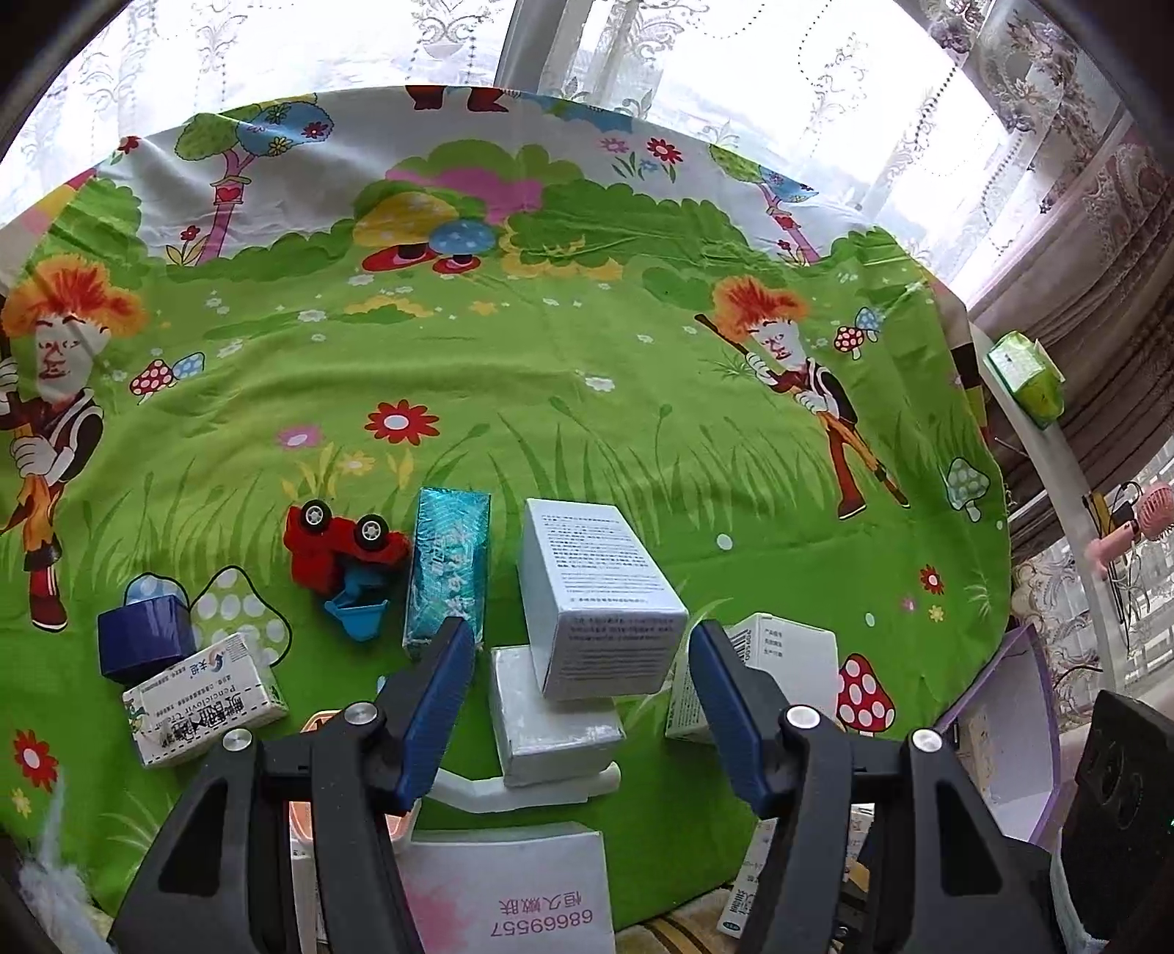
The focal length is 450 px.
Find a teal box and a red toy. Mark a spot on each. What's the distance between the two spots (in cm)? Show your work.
Teal box: pixel (450, 548), depth ≈ 17.4 cm
Red toy: pixel (315, 538), depth ≈ 15.5 cm
Gap across the image ≈ 5.1 cm
Depth gap = 17.4 - 15.5 = 1.9 cm
Straight-line distance = √(gap across the image² + depth gap²) = √(5.1² + 1.9²) = 5.4 cm
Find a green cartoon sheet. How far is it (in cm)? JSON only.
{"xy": [356, 299], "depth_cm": 27.2}
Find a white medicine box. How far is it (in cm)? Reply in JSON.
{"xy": [797, 654], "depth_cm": 14.1}
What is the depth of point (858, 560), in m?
0.269
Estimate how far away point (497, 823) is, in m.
0.144
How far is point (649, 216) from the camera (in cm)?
37.7
